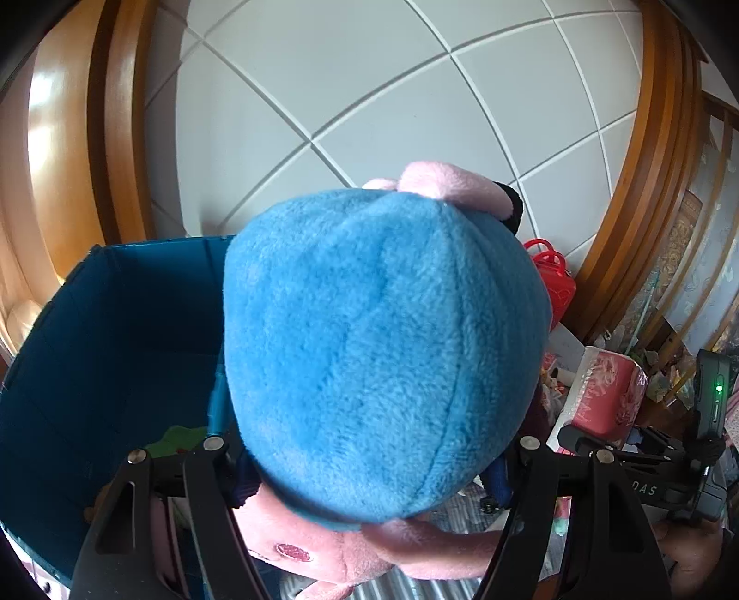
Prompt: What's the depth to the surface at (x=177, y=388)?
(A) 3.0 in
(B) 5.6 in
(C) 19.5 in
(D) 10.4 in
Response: C

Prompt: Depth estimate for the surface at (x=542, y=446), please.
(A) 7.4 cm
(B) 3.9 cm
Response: A

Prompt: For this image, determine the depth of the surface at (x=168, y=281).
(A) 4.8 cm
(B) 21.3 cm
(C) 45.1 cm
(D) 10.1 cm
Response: C

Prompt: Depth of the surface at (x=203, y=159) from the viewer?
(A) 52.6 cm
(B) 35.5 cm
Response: A

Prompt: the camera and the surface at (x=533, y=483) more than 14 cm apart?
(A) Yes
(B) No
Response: B

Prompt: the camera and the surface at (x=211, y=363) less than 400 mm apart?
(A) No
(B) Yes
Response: A

